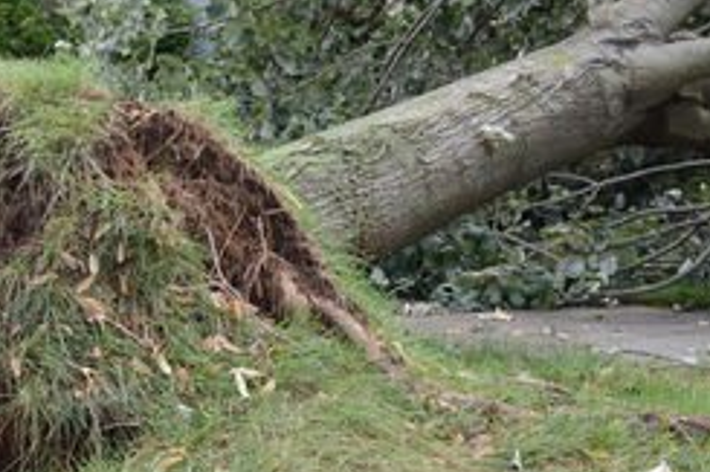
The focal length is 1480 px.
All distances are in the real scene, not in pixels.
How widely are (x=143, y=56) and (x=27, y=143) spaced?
118 inches

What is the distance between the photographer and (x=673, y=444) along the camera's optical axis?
305 cm

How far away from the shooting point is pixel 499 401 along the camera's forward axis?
11.0 feet

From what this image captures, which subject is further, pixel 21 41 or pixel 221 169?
pixel 21 41

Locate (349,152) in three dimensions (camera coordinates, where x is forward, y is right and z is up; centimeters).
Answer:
(448, -2, 26)

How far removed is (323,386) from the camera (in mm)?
3289

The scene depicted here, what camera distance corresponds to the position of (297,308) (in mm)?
3516

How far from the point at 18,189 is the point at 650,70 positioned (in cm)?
255

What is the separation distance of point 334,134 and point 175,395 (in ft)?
5.20

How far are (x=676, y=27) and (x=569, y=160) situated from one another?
67 cm

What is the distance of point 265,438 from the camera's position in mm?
2997

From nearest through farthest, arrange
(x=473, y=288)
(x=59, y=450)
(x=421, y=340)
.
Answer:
(x=59, y=450)
(x=421, y=340)
(x=473, y=288)

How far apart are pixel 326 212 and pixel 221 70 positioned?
2087mm

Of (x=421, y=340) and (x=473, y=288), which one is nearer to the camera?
(x=421, y=340)

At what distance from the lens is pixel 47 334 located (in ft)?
10.3

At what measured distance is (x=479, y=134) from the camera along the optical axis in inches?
186

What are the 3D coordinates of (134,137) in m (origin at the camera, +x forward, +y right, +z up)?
(3.55, -0.53, 0.24)

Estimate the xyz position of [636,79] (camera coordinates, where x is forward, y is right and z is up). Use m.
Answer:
(5.09, 0.98, 0.54)

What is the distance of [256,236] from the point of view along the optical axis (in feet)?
12.1

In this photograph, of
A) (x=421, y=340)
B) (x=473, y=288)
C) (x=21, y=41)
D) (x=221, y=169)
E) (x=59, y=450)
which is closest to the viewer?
(x=59, y=450)

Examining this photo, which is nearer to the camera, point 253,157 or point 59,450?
point 59,450

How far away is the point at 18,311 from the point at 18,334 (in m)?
0.05

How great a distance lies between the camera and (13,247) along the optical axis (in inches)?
130
